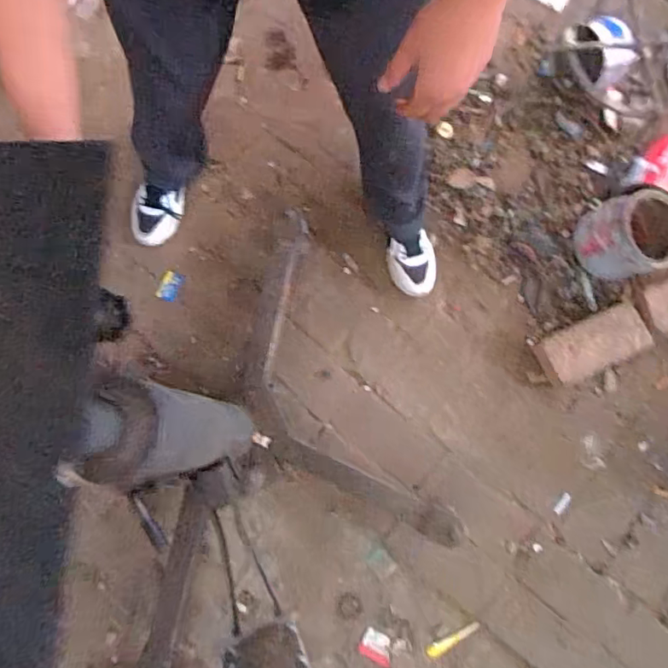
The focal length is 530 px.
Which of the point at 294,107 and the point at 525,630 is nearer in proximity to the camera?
the point at 525,630

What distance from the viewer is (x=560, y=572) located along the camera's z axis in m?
1.09

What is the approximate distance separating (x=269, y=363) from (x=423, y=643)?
0.64m

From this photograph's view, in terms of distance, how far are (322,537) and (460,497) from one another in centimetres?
29.7

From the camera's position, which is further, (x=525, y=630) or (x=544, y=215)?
(x=544, y=215)

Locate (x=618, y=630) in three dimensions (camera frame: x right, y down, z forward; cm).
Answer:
(57.1, 59.6, 107.3)

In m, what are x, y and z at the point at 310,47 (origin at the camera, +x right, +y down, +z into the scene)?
(-0.058, -0.693, 1.257)

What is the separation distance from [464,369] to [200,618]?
74.9 cm

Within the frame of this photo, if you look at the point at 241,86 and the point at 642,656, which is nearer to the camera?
the point at 642,656

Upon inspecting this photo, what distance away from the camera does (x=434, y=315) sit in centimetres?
119.1

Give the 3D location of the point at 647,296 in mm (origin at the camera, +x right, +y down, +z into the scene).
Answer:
(711, -85, 1186)

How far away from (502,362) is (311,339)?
16.82 inches

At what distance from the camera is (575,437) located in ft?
3.75

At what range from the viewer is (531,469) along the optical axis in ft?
3.70

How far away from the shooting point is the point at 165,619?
1002mm

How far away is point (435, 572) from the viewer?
108.6 cm

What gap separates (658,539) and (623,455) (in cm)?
17.9

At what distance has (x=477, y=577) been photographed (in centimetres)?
108.6

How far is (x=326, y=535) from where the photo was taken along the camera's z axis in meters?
1.09

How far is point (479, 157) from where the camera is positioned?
48.26 inches

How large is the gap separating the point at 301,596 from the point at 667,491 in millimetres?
796
